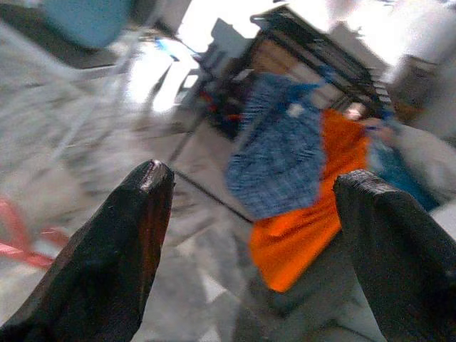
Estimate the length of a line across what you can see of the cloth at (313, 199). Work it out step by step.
Real span ≈ 55.3 cm
Endpoints: (264, 278), (360, 125)
Span in the image = √((360 - 264)² + (278 - 125)²) = 181 px
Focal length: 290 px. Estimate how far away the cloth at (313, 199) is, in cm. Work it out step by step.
Depth = focal length · real span / span in the image = 290 · 55.3 / 181 = 88.6 cm
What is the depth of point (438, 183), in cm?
97.0
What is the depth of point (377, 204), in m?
0.075
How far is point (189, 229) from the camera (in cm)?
118.0
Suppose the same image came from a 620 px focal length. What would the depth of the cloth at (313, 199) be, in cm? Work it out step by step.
Depth = focal length · real span / span in the image = 620 · 55.3 / 181 = 189.4 cm
